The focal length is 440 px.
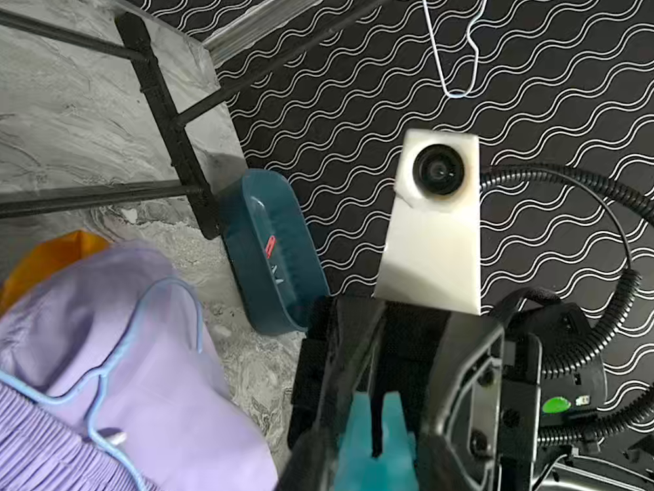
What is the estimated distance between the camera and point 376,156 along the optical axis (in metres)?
0.773

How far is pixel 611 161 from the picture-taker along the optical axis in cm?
60.9

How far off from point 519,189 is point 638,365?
29.8cm

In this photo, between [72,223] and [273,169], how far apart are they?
44.6 centimetres

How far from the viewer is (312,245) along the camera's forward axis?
778mm

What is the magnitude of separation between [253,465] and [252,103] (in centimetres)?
67.3

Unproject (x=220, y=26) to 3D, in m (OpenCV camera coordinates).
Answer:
(-0.201, -0.395, 0.846)

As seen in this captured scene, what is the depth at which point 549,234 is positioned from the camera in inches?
25.50

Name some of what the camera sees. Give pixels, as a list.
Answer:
- thin blue wire hanger [103,372]

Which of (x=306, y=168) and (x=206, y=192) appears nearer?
(x=206, y=192)

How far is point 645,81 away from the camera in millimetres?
583

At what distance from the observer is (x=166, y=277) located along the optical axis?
0.357 metres

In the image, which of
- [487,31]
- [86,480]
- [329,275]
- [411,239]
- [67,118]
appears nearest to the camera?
[411,239]

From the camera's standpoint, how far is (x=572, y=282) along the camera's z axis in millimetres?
636

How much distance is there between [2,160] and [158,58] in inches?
12.78

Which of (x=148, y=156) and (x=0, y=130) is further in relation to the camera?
(x=148, y=156)

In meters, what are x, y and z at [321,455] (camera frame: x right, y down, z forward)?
(-0.001, 0.037, 0.087)

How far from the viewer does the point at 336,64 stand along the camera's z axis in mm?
800
